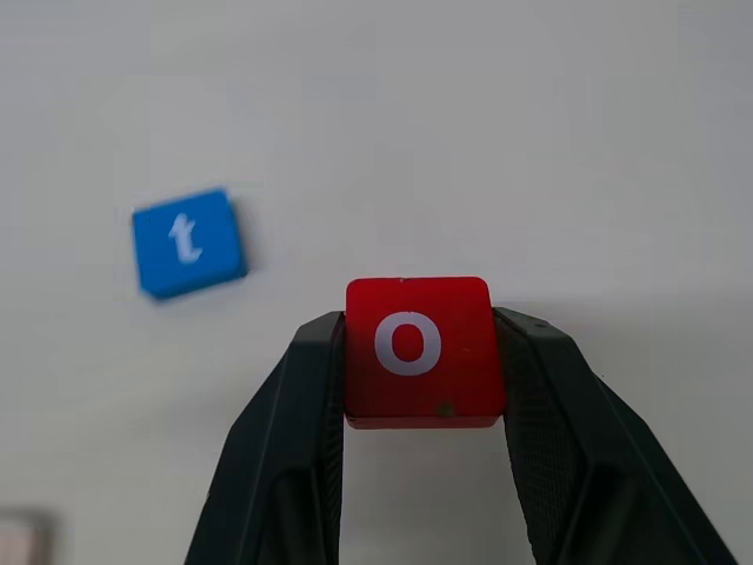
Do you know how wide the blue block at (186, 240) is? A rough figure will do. My estimate is 3 centimetres.
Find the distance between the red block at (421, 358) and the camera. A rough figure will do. Looks like 9 centimetres.
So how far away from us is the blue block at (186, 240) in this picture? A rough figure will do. About 15 centimetres from the camera.
